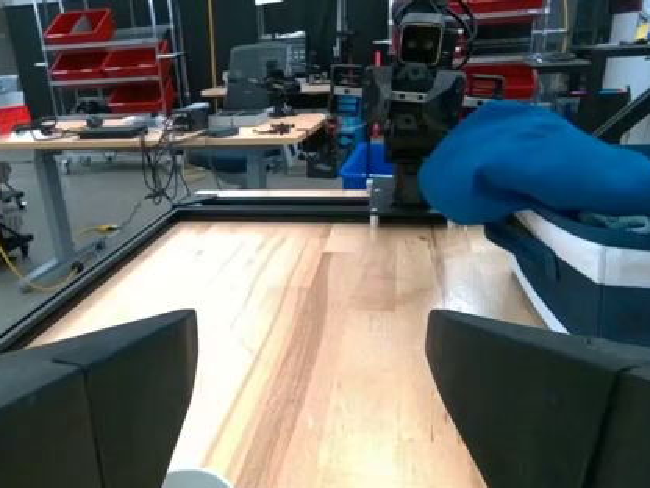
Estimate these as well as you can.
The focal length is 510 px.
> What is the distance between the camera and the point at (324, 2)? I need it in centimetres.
approximately 373 centimetres
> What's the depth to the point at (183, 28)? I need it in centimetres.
approximately 396 centimetres
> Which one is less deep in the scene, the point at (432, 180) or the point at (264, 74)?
the point at (432, 180)
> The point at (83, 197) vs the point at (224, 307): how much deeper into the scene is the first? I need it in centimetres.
approximately 287 centimetres
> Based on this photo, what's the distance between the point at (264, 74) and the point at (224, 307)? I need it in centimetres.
approximately 220 centimetres
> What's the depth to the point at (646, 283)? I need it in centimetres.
approximately 33 centimetres
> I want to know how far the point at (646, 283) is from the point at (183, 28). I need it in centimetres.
approximately 424 centimetres
